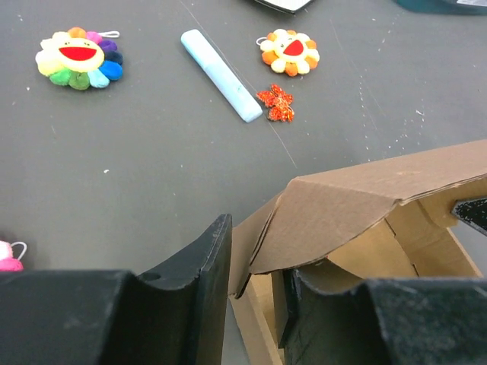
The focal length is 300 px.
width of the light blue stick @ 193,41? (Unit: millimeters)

22 mm.

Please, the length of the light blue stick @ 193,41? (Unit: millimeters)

117 mm.

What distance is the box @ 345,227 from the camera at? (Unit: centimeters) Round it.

8 cm.

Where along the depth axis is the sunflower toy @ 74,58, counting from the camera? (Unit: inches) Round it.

10 in.

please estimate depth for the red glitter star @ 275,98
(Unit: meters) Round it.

0.31 m.

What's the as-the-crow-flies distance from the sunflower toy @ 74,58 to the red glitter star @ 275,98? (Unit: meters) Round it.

0.19 m.

